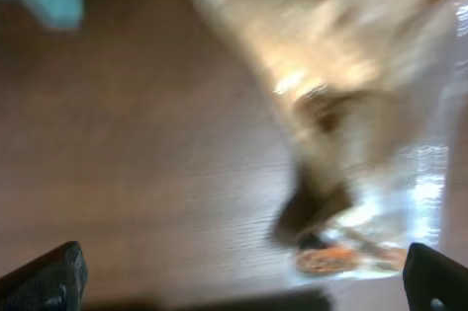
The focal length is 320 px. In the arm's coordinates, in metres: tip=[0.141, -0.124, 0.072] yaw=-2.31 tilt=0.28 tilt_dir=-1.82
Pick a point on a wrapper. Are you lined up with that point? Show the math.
Wrapper: pixel (365, 48)
Where the gripper would land: (208, 162)
Offset right in the image ~ 0.085 m
Offset up in the image ~ 0.058 m
Image right, in the arm's axes = (cos(yaw), sin(yaw)) = (cos(-2.31), sin(-2.31)) = (-0.674, -0.739)
Image up, in the arm's axes = (-sin(yaw), cos(yaw)) = (0.739, -0.674)
Move = offset right * image right + offset up * image up = 0.085 * (-0.674, -0.739) + 0.058 * (0.739, -0.674) = (-0.014, -0.102) m
Target = tip + move = (0.141, -0.124) + (-0.014, -0.102) = (0.127, -0.226) m
Distance to move = sqrt((-0.014)**2 + (-0.102)**2) = 0.103 m
Lined up (within 0.02 m)? 0.103 >= 0.02, so no
